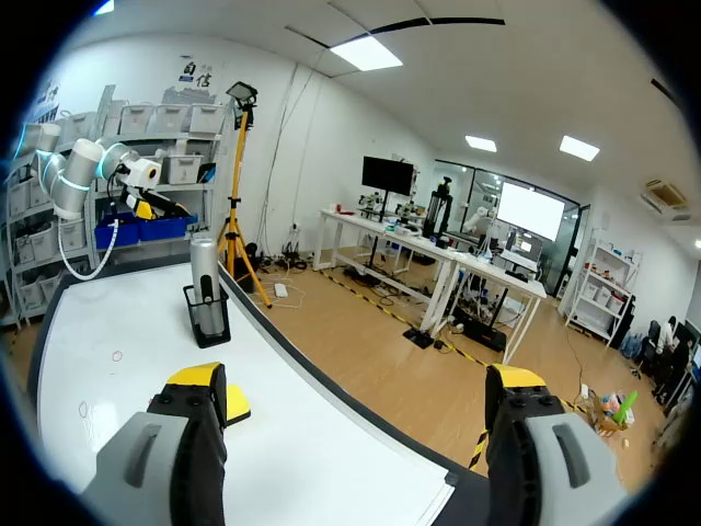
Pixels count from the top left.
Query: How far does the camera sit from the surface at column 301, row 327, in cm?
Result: Approximately 171.8 cm.
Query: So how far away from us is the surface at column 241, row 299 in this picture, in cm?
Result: Approximately 53.2 cm.
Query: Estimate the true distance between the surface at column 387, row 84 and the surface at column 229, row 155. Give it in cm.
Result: Approximately 236.6 cm.
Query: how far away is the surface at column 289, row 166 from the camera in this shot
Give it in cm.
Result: Approximately 262.5 cm.
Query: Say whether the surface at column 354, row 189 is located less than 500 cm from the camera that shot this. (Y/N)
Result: Y.
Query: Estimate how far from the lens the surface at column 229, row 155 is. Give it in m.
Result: Approximately 1.961 m.
